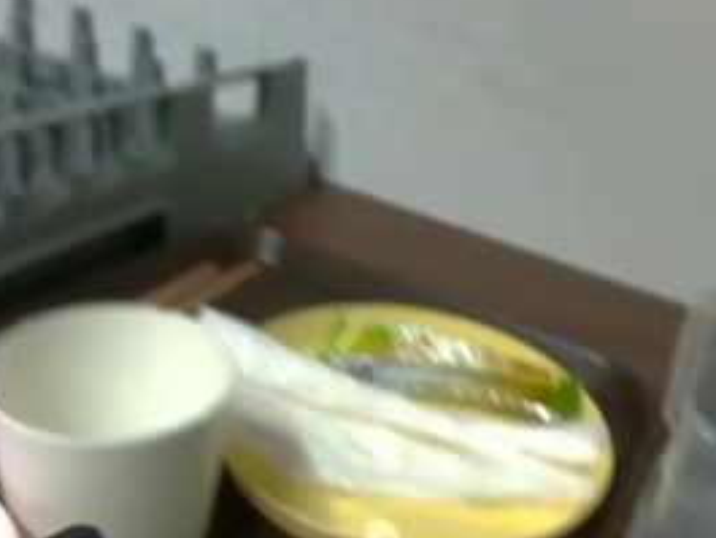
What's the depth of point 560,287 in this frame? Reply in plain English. From the viewpoint of this photo, point 560,287 is 595 millimeters away.
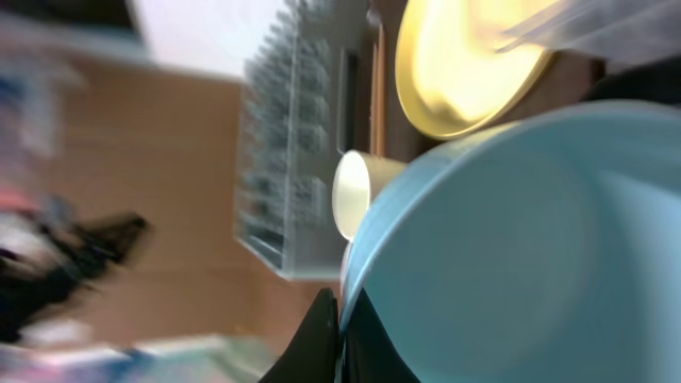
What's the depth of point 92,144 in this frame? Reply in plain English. From the viewpoint of this photo, point 92,144 is 932 millimeters away.
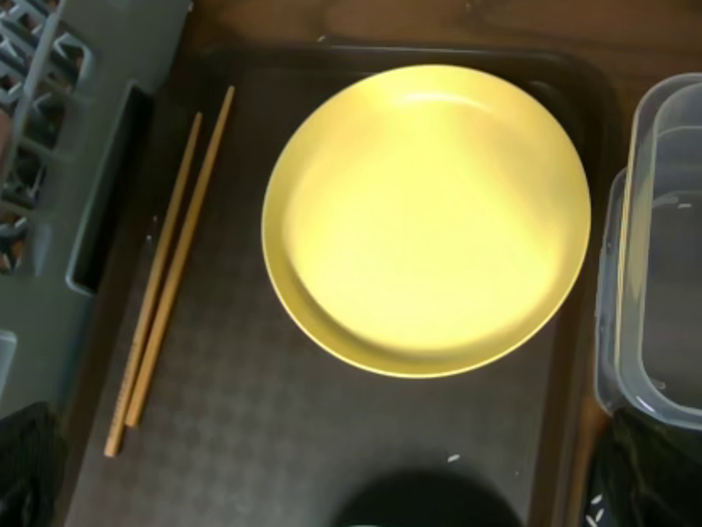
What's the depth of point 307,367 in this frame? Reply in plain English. From the viewpoint of this photo, point 307,367 is 328 millimeters away.
